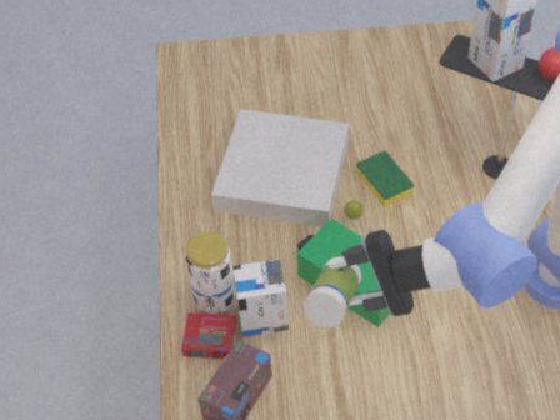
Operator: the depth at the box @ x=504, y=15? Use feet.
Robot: 5.0 feet
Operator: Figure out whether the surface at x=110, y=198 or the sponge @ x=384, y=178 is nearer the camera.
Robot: the sponge @ x=384, y=178
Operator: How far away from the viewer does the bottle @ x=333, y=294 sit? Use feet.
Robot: 3.9 feet
